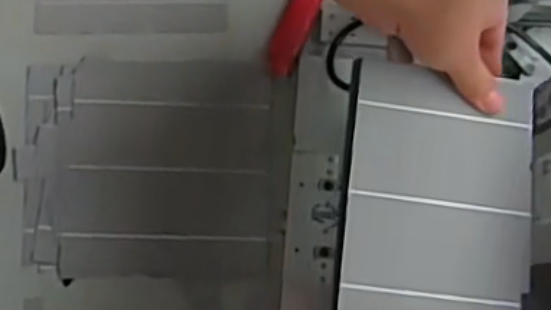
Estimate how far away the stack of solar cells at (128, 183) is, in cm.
65.9
